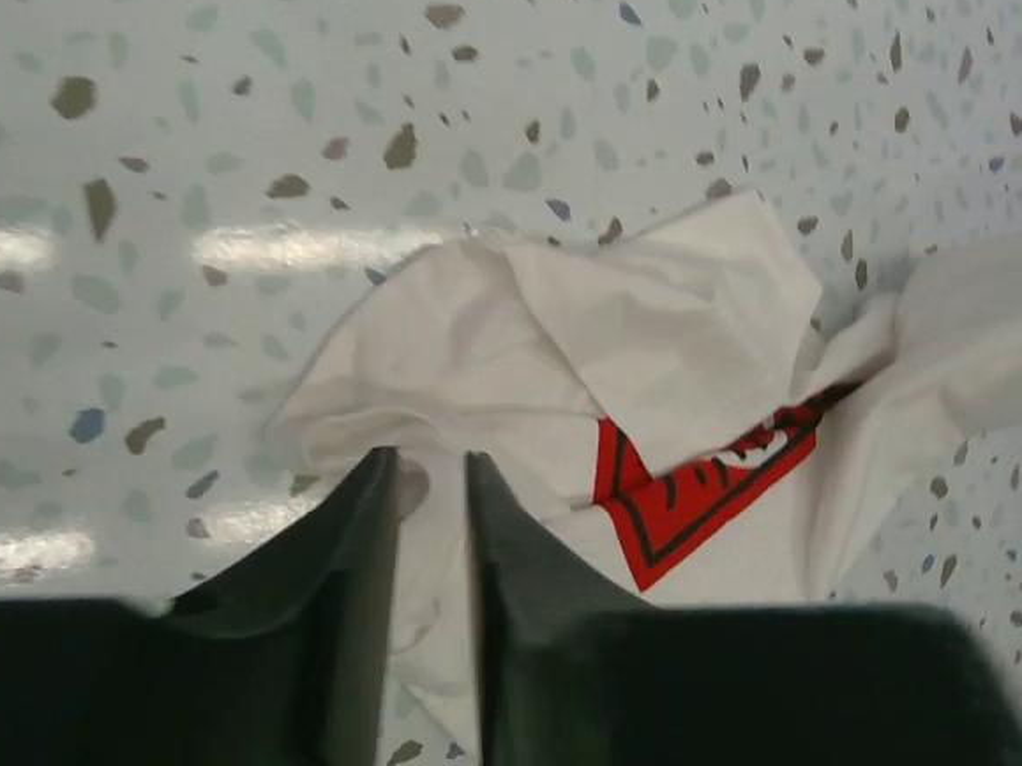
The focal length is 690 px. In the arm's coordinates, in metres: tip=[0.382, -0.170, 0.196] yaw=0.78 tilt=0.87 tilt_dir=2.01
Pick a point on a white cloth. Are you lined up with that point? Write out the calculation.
White cloth: pixel (525, 352)
Where the gripper would land, going straight down: (296, 384)
Offset right in the picture ≈ 0.119 m
Offset up in the picture ≈ 0.014 m
Picture right, in the arm's axes = (cos(yaw), sin(yaw)) = (cos(0.78), sin(0.78)) = (0.711, 0.703)
Picture up, in the arm's axes = (-sin(yaw), cos(yaw)) = (-0.703, 0.711)
Move = offset right * picture right + offset up * picture up = 0.119 * (0.711, 0.703) + 0.014 * (-0.703, 0.711) = (0.075, 0.094) m
Target = tip + move = (0.382, -0.170) + (0.075, 0.094) = (0.457, -0.076) m
Distance to move = sqrt(0.075^2 + 0.094^2) = 0.120 m
Lined up (within 0.02 m)? 0.120 >= 0.02, so no
